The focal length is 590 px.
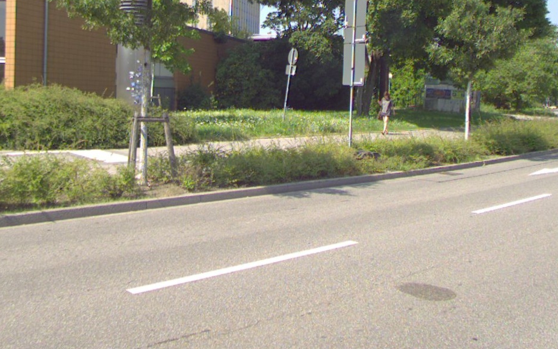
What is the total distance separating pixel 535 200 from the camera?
1021cm

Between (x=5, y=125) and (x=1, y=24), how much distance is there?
39.0ft

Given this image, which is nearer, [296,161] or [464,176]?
[296,161]

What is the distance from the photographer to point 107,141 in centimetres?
1449

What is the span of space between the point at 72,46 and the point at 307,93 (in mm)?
21046

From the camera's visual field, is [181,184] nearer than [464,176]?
Yes

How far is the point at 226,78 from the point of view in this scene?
117 feet

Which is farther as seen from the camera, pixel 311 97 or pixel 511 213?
pixel 311 97

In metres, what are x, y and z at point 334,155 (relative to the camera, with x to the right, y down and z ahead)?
(1.14, -0.40, 12.44)

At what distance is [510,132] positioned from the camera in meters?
19.4

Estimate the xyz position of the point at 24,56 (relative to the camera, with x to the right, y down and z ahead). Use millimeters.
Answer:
(-9386, -4140, 20601)

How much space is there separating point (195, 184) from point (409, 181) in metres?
4.73

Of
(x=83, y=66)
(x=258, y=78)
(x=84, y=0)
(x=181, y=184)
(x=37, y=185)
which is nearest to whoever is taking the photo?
(x=37, y=185)

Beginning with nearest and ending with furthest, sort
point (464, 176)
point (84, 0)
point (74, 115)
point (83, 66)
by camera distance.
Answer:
point (84, 0) < point (464, 176) < point (74, 115) < point (83, 66)

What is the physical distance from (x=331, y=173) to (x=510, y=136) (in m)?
8.98

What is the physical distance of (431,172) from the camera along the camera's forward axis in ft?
45.8

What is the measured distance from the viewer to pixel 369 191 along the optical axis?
10.6 m

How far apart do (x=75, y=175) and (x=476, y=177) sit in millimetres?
8495

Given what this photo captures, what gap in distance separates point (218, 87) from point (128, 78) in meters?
20.9

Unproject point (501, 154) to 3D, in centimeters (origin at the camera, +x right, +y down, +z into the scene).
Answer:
(628, -60, 1764)

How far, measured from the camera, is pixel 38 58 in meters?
21.4

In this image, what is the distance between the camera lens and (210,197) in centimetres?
924

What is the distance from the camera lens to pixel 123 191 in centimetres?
880
